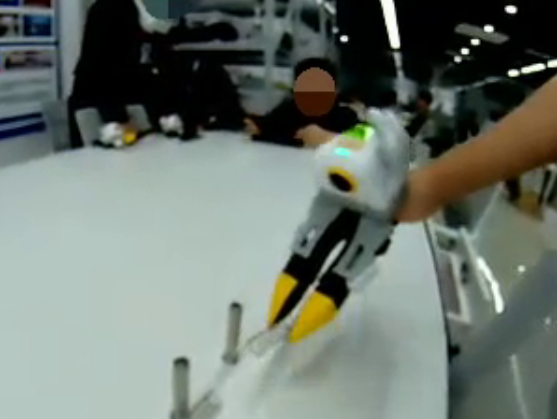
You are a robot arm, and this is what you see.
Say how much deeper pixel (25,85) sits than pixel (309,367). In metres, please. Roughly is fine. approximately 1.8 m
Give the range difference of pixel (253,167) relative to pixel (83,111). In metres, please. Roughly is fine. approximately -0.2 m
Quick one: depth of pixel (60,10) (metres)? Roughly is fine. approximately 2.2 m
